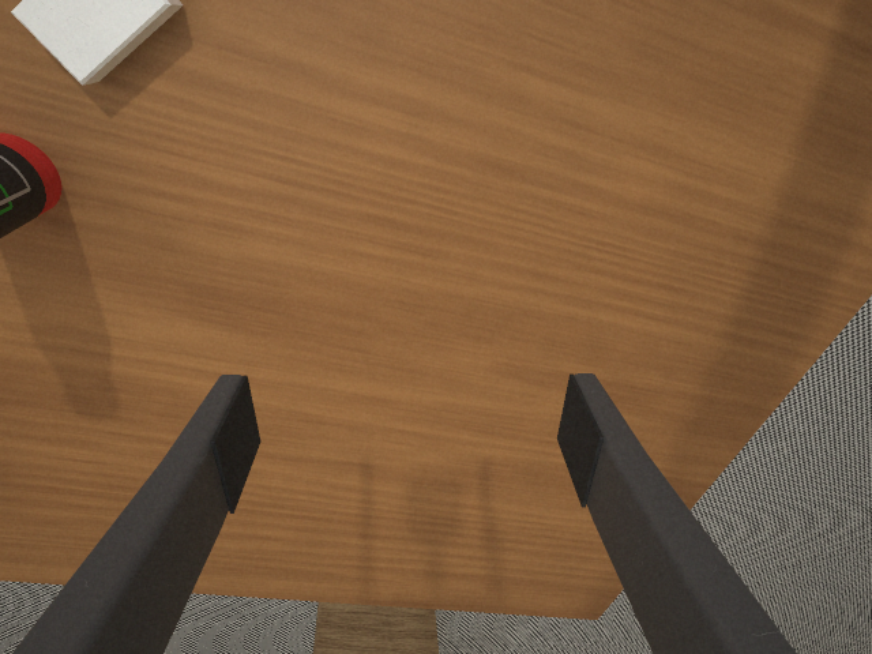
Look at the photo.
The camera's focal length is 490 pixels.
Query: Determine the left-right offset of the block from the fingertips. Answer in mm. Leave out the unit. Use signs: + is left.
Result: 137
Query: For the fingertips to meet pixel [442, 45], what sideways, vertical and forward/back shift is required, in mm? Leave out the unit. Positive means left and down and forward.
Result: -17, -74, 191
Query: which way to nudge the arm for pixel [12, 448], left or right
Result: left
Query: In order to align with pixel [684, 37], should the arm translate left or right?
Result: right
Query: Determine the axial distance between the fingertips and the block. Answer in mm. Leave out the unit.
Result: 164
